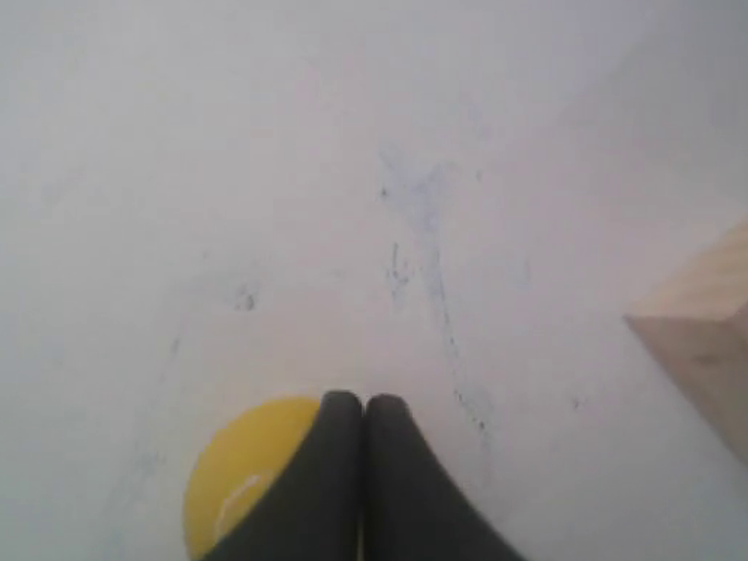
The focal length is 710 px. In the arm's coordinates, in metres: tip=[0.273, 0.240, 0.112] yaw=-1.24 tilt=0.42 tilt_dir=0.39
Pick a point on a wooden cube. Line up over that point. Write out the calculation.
Wooden cube: pixel (738, 326)
Going straight down, the gripper lands at: (363, 384)
Error right in the image ≈ 0.085 m
Error up in the image ≈ 0.022 m
Image right, in the arm's axes = (cos(yaw), sin(yaw)) = (cos(-1.24), sin(-1.24)) = (0.325, -0.946)
Image up, in the arm's axes = (-sin(yaw), cos(yaw)) = (0.946, 0.325)
Move = error right * image right + error up * image up = 0.085 * (0.325, -0.946) + 0.022 * (0.946, 0.325) = (0.048, -0.073) m
New position = tip + move = (0.273, 0.240) + (0.048, -0.073) = (0.321, 0.167) m
Length of the move = sqrt(0.048^2 + (-0.073)^2) = 0.087 m
Lined up before moving (within 0.02 m)? 0.087 >= 0.02, so no
